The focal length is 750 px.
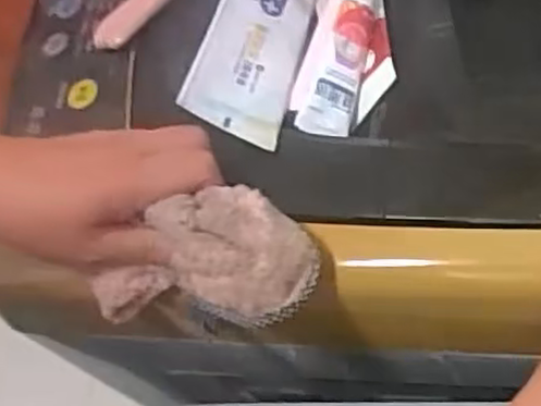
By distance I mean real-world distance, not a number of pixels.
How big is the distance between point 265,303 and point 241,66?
0.524 ft

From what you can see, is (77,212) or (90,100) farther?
(90,100)

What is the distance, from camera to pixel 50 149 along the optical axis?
43.3 cm

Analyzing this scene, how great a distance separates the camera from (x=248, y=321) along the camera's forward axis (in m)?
0.402

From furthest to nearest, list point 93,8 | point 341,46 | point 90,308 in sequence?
point 93,8 > point 90,308 > point 341,46

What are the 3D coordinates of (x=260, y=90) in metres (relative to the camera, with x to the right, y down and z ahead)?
(-0.003, -0.066, 0.476)

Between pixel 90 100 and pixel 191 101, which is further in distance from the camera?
pixel 90 100

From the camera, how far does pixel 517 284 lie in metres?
0.391

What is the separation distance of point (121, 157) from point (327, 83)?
0.416 ft

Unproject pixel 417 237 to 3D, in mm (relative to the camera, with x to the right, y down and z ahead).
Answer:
(81, 19, 414)

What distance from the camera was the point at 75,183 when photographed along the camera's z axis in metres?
0.424

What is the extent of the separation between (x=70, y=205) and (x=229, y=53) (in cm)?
13.3

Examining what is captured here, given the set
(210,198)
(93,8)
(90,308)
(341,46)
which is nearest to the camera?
(210,198)

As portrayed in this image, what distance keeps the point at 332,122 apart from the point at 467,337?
0.512 feet

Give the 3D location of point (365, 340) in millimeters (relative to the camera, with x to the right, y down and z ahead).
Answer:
(59, 86, 468)

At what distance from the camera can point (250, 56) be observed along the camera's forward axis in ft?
1.599

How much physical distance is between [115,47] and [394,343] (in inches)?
10.49

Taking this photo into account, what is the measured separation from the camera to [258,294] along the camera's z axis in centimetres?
38.9

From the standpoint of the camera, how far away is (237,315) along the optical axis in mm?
406

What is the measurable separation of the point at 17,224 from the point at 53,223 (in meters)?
0.016

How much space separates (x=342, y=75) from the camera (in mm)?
471

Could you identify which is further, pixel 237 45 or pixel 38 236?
pixel 237 45

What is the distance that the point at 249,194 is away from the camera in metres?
0.413
